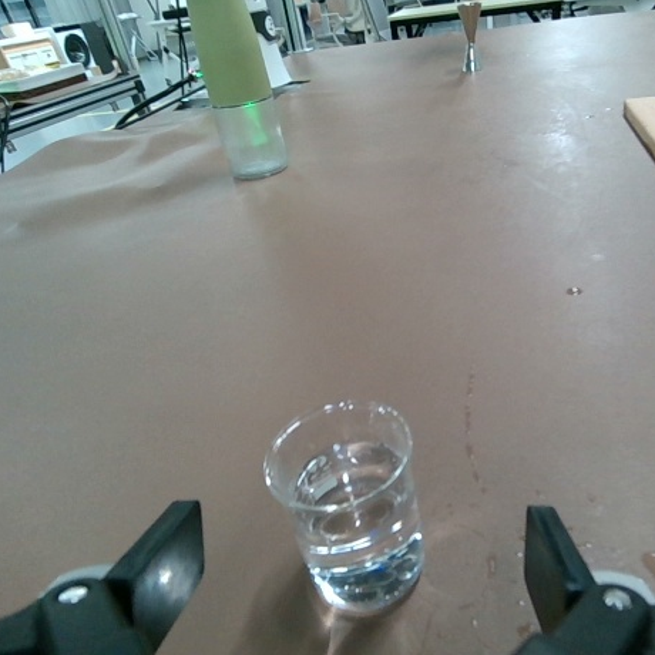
**Find the true width of the cup located at (x=339, y=463). Measure in cm. A rough figure will do. Tell me briefly.**
4 centimetres or so.

**real length of the cup located at (x=339, y=463) in cm? A rough figure will do. Tell me briefly.**
8 centimetres.

